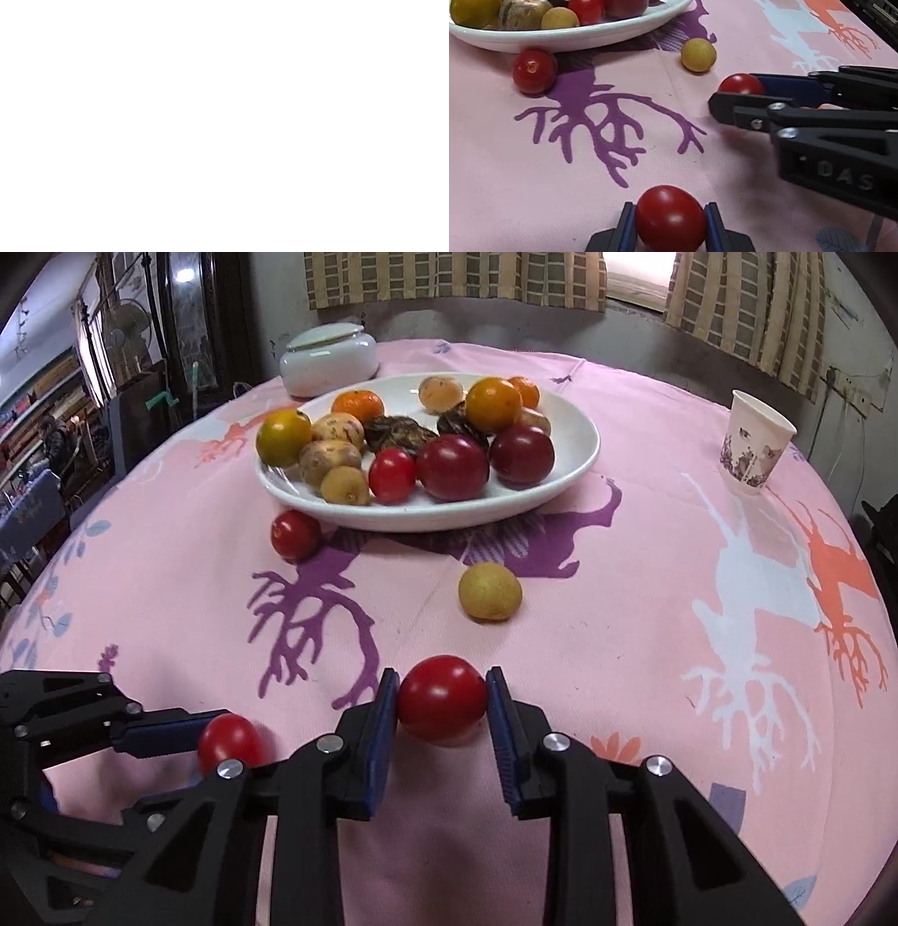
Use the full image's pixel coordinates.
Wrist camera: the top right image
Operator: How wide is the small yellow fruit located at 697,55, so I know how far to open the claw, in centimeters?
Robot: 2.6 centimeters
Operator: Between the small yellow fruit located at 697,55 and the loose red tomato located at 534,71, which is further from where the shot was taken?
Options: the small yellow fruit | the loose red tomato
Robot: the small yellow fruit
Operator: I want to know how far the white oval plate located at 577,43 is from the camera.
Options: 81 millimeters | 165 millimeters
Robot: 165 millimeters
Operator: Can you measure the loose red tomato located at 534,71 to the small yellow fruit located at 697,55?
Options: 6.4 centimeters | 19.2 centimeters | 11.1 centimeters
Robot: 11.1 centimeters
